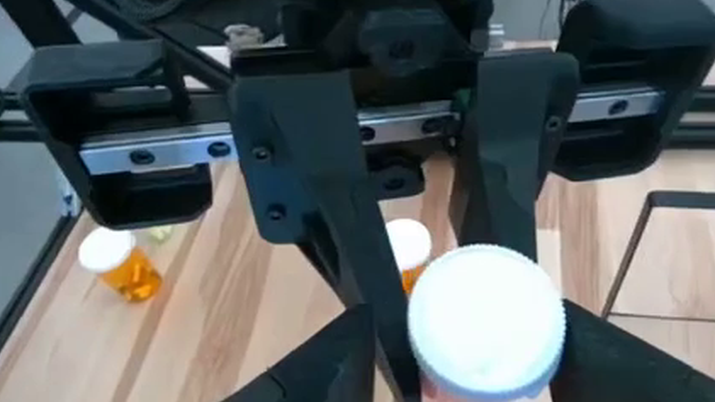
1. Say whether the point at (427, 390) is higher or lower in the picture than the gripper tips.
The point at (427, 390) is lower in the picture.
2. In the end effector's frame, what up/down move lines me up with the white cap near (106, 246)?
The gripper should go 11.9 cm down.
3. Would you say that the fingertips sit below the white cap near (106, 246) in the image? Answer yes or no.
Yes.
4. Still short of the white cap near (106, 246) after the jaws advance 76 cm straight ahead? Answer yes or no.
no
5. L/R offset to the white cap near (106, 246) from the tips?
Close to 26.9 cm to the left.
